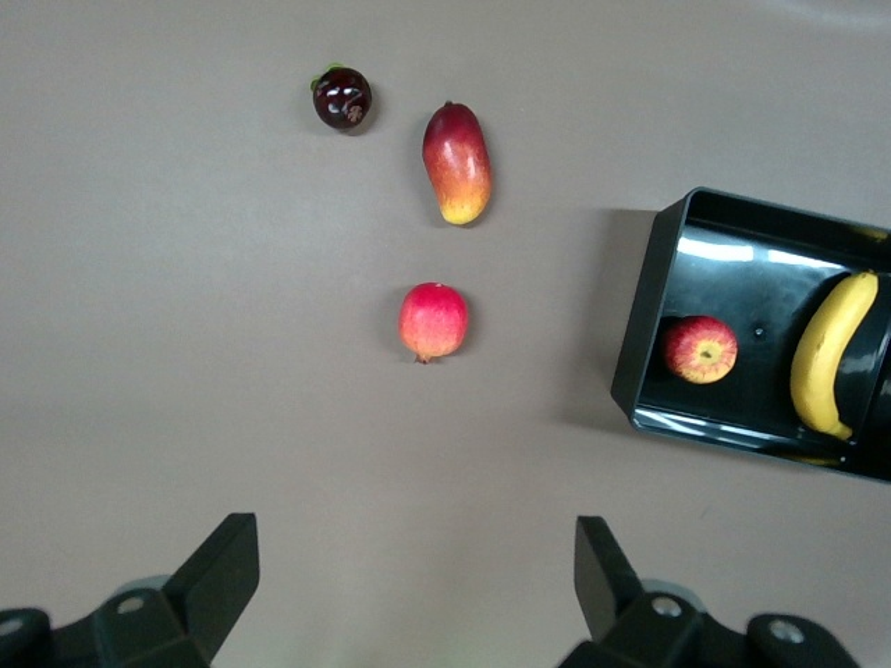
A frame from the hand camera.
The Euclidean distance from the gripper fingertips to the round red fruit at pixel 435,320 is 15.6 in.
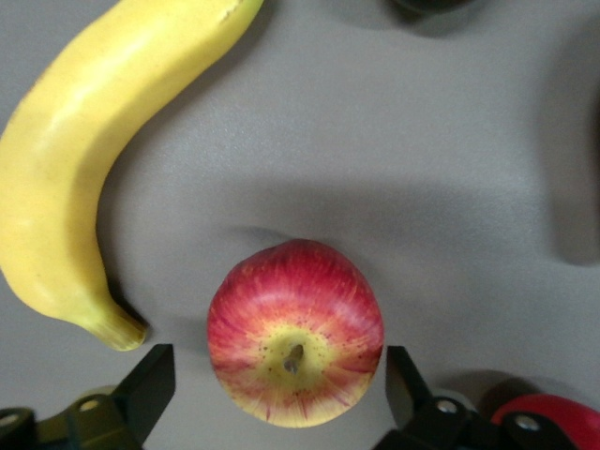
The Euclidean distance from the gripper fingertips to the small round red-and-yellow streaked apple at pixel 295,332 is 1.7 in.
